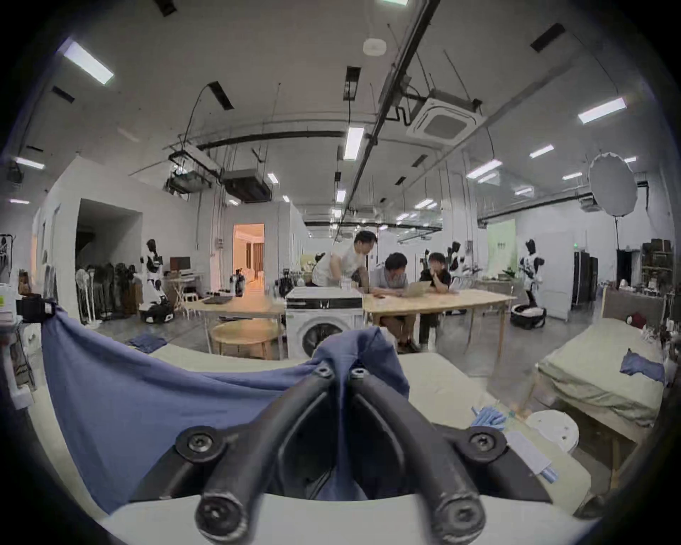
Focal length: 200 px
Of the spot at pixel x=404, y=186 and the spot at pixel x=239, y=303, which one is farther from the camera? Tell me briefly. -> The spot at pixel x=404, y=186, it's more distant.
Estimate the true distance between the spot at pixel x=275, y=130 and the spot at pixel x=404, y=186. Tell me briefly. -> 6.79 metres
What's the range from the camera to the spot at pixel x=310, y=219? Tell me briefly. -> It's 9.47 metres away.
Next: depth of the spot at pixel x=275, y=130 minus depth of the spot at pixel x=471, y=347. Tell me briefly. -> Estimated 2.76 metres.
Which one's nearer, the spot at pixel x=204, y=222 or the spot at pixel x=242, y=137? Tell me briefly. -> the spot at pixel x=242, y=137
Roughly how far is the spot at pixel x=204, y=222 from the spot at pixel x=471, y=347 in the actual scene? Tell me briefly. -> It's about 7.24 metres.
